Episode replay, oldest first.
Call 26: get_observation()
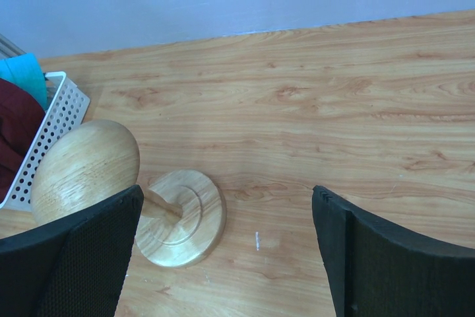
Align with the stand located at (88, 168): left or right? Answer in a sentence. With the gripper as reference, the stand located at (88, 168) sits to the left.
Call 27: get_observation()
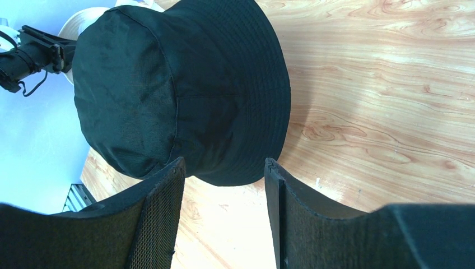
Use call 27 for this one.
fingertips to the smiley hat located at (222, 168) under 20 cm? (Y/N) Y
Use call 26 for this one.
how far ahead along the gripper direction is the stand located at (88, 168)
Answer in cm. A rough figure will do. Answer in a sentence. Depth-wise, along the approach, the stand located at (88, 168) lies in front of the fingers by 7 cm.
